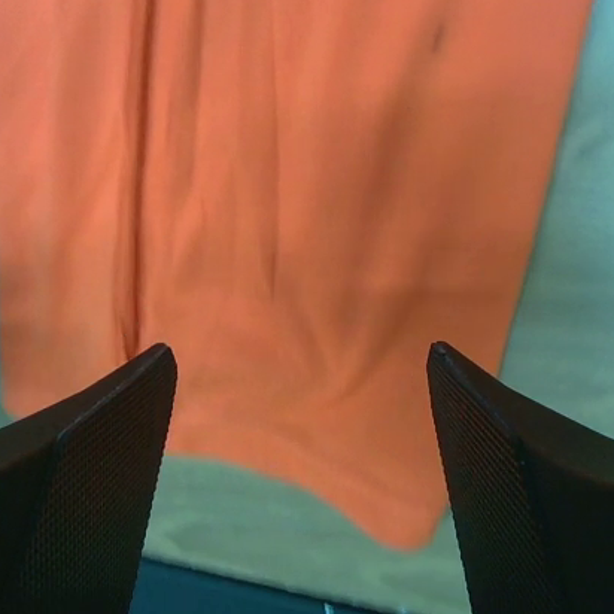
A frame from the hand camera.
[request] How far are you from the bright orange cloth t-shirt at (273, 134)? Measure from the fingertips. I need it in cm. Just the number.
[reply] 8.3
